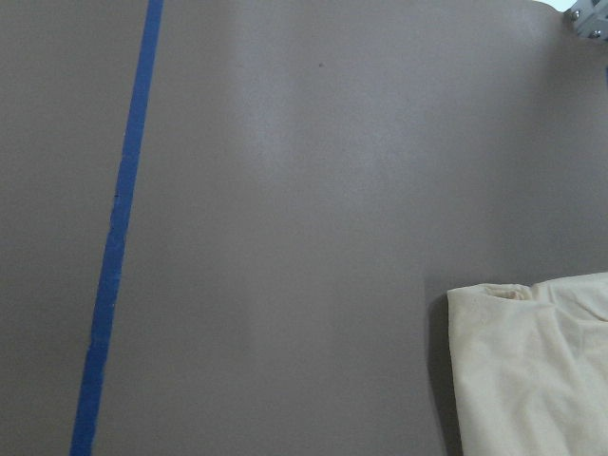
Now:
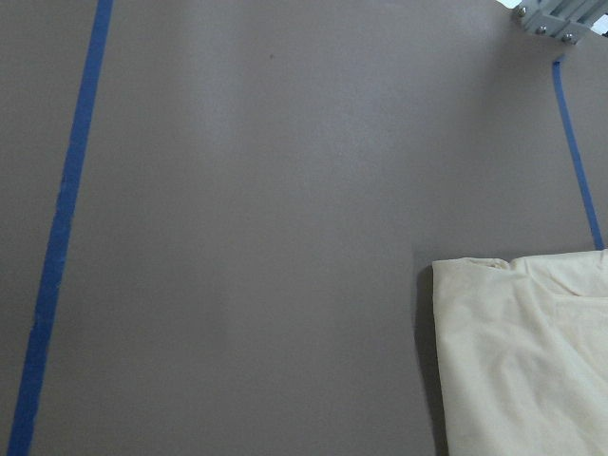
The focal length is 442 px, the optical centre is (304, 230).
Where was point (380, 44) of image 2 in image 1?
[429, 50]
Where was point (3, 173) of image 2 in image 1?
[58, 187]
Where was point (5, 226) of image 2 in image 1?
[60, 241]
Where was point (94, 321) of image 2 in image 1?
[149, 339]
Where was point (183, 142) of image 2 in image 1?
[234, 155]
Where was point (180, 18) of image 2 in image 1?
[229, 25]
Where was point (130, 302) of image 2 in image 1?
[184, 320]
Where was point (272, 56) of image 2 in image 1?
[320, 64]
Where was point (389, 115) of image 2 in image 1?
[439, 125]
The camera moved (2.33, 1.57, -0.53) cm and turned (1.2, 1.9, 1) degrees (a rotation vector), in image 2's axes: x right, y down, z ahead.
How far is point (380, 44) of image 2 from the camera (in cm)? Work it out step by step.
In image 1: (429, 50)
Lens distortion: small
With the camera's turn undone = (429, 50) rotated by (-1.2, -1.9, -1) degrees = (409, 60)
Disparity in x = 409 - 380 = 29 px
Pixels from centre = 409 - 304 = 105 px
Depth = (focal length * move right - pixels from centre * move ahead) / disparity = (442 * 2.33 - 105 * (-0.53)) / 29 = (1029.86 - (-55.65)) / 29 = 1085.51 / 29 = 37.4 cm
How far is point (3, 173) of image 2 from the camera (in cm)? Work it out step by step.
In image 1: (58, 187)
Lens distortion: small
With the camera's turn undone = (58, 187) rotated by (-1.2, -1.9, -1) degrees = (38, 200)
Disparity in x = 38 - 3 = 35 px
Pixels from centre = 38 - 304 = -266 px
Depth = (focal length * move right - pixels from centre * move ahead) / disparity = (442 * 2.33 - (-266) * (-0.53)) / 35 = (1029.86 - 140.98) / 35 = 888.88 / 35 = 25.4 cm
